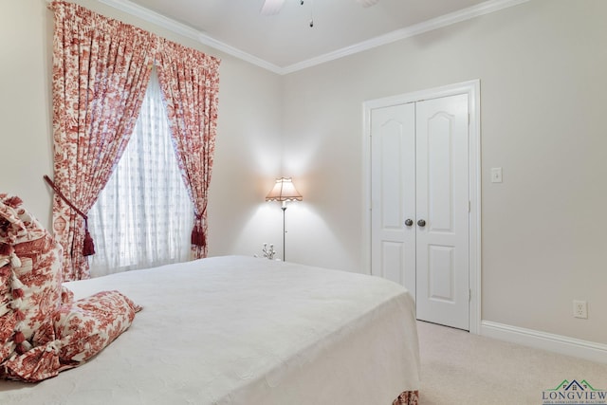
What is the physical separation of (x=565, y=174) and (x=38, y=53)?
391 cm

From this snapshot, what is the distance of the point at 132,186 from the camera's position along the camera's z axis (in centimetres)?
280

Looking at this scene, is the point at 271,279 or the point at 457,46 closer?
the point at 271,279

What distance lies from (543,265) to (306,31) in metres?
2.95

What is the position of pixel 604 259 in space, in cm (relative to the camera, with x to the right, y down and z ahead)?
(215, 41, 234)

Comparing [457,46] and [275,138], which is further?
[275,138]

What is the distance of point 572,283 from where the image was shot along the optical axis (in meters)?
2.46

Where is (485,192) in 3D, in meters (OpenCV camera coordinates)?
(1.57, -0.09, 2.84)

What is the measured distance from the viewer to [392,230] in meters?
3.39

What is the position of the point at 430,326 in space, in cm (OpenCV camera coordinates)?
(117, 115, 304)

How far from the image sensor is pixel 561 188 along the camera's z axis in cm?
249

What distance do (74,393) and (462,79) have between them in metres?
3.32

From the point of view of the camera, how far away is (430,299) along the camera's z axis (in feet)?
10.3

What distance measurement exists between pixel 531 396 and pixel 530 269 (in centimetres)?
105

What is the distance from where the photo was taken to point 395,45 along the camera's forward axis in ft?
10.9

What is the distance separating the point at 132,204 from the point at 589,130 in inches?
143

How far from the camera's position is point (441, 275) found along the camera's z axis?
307 cm

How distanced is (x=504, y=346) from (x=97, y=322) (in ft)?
9.36

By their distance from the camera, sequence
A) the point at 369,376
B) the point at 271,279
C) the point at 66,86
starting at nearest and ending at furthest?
the point at 369,376 < the point at 271,279 < the point at 66,86

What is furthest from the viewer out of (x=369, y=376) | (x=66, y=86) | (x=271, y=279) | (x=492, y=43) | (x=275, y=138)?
(x=275, y=138)

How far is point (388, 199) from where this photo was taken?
3.41 meters

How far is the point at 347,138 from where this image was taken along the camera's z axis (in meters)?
3.71

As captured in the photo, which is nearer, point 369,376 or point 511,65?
point 369,376
